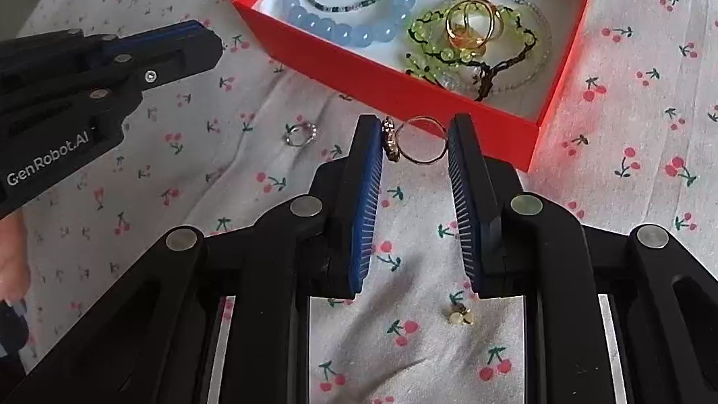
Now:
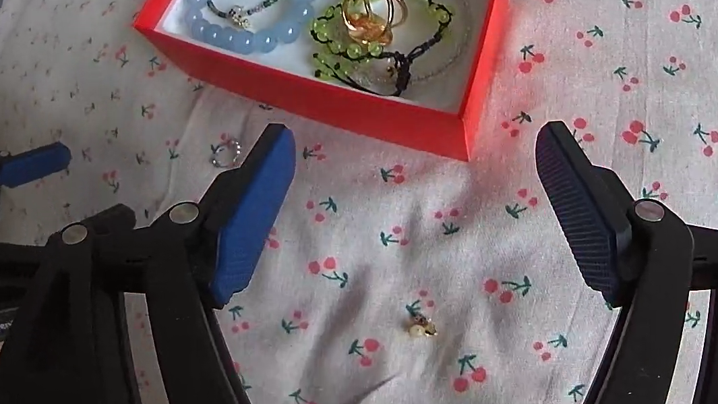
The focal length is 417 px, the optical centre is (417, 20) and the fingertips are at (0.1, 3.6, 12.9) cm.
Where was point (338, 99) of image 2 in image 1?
[427, 97]
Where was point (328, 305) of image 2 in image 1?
[376, 285]
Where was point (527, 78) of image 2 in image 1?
[589, 106]
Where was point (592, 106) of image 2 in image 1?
[642, 138]
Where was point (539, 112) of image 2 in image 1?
[595, 137]
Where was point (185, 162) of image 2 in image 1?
[257, 136]
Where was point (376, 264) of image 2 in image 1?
[429, 253]
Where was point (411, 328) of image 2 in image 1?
[450, 316]
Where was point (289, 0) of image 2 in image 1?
[388, 3]
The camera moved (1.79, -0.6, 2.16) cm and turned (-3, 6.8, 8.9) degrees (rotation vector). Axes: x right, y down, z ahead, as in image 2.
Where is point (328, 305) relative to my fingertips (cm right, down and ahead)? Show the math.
Match in image 1: (376, 285)
Lens distortion: too large to triangulate
Depth ≈ 14.3 cm
Right of the camera ≈ -3.8 cm
Down from the camera ≈ 12.0 cm
Offset = (right, down, depth) - fingertips = (-3.8, 12.0, 14.3) - (0.1, 3.6, 12.9) = (-3.9, 8.4, 1.4) cm
Is that point where the fingertips would close? no
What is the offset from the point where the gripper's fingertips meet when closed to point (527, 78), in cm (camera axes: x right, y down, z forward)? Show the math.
Match in image 1: (589, 106)
Lens distortion: too large to triangulate
Depth ≈ 18.9 cm
Right of the camera = (x - centre x) × depth / focal length = (527 - 417) × 18.9 / 417 = 5.0 cm
Down from the camera = (y - centre y) × depth / focal length = (78 - 20) × 18.9 / 417 = 2.6 cm
Offset = (right, down, depth) - fingertips = (5.0, 2.6, 18.9) - (0.1, 3.6, 12.9) = (4.9, -1.0, 6.0) cm
Is that point where the fingertips would close? no
